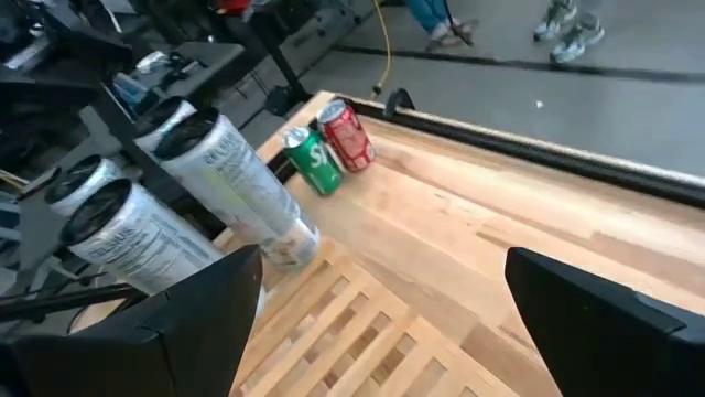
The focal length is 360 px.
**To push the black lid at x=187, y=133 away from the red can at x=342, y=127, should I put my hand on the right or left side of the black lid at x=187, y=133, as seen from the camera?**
right

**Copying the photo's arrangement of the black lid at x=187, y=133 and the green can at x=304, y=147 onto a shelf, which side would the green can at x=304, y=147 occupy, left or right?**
right

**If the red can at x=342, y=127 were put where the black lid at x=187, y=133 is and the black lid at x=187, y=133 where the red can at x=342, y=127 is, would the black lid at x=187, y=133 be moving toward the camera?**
no

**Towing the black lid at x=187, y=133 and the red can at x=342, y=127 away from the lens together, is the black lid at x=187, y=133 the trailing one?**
yes

